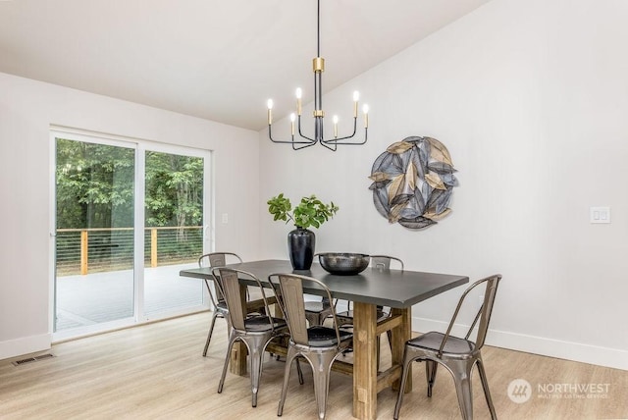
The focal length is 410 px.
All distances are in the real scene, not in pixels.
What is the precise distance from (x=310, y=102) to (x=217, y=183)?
57.6 inches

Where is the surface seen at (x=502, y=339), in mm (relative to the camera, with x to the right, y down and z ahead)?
(1627, 1112, 3568)

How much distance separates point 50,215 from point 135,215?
0.81m

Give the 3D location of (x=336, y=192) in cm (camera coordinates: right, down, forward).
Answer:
(25, -19, 466)

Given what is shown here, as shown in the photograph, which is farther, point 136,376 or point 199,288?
point 199,288

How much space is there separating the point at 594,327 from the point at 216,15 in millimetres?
3751

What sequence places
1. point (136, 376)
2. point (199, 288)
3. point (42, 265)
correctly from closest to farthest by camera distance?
point (136, 376)
point (42, 265)
point (199, 288)

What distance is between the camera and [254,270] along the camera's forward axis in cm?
306

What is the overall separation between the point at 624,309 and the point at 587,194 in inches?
34.9

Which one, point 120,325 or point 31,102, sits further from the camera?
point 120,325

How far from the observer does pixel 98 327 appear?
3.98 metres

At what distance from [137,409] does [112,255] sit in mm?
2030

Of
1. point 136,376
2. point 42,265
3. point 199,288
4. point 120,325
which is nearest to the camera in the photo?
point 136,376

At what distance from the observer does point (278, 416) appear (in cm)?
236

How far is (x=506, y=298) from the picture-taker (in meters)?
3.57

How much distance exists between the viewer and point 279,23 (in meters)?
3.39

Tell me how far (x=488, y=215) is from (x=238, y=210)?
2924 mm

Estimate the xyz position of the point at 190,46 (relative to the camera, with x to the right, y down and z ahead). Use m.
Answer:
(-1.02, -1.36, 3.45)

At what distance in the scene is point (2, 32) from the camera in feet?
9.37

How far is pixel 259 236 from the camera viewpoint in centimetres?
545

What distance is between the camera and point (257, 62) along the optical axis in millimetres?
3877

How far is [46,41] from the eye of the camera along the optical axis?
3.04m

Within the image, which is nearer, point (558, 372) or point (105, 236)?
point (558, 372)
